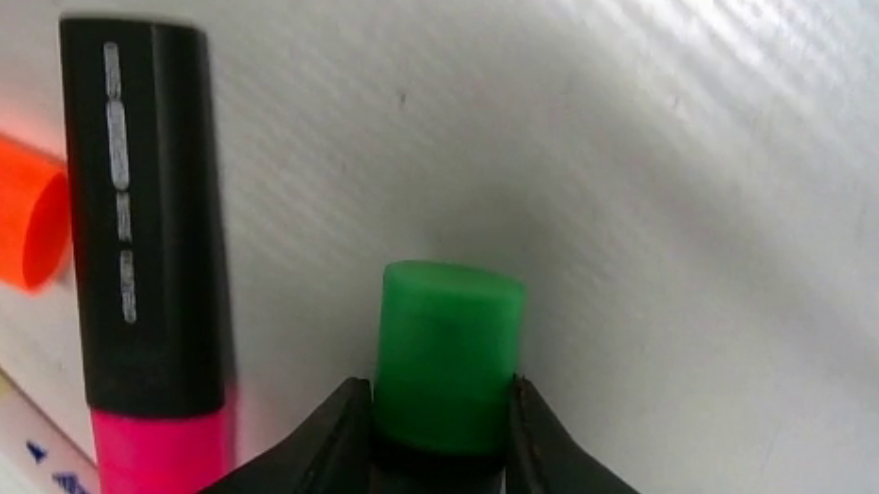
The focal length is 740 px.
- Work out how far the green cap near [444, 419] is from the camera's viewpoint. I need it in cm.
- It's about 13.3 cm away.
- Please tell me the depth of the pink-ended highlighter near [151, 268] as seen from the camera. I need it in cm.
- 13.3 cm or so.
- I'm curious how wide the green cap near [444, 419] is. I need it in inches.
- It measures about 1.0 in.
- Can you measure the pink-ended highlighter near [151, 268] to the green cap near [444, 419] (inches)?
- About 2.3 in, straight-line.
